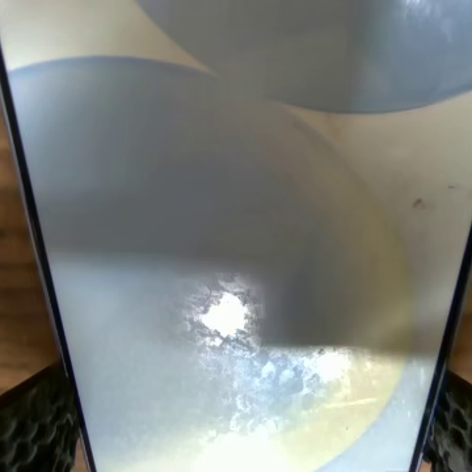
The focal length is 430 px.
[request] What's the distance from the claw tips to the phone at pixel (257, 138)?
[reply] I'd put it at 56 millimetres.
